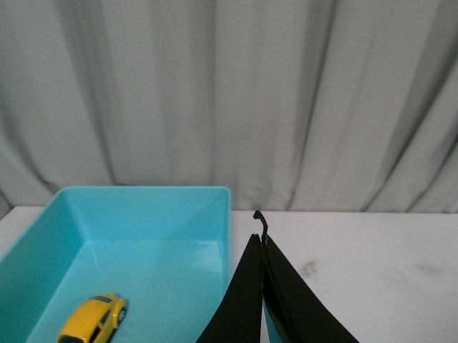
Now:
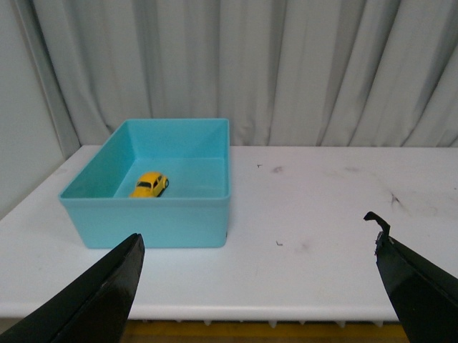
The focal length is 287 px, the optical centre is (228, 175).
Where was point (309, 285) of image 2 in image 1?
hidden
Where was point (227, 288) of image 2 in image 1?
hidden
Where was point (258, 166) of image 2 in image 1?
hidden
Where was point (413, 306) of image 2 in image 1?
on the gripper
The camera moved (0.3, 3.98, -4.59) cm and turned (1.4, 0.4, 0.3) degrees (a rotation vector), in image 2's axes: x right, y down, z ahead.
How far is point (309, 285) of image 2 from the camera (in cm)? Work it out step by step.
Same point in image 1: hidden, so can't triangulate
Depth by eye: about 39.0 cm
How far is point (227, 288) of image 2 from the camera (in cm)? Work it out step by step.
Same point in image 1: hidden, so can't triangulate
Depth by eye: about 38.4 cm
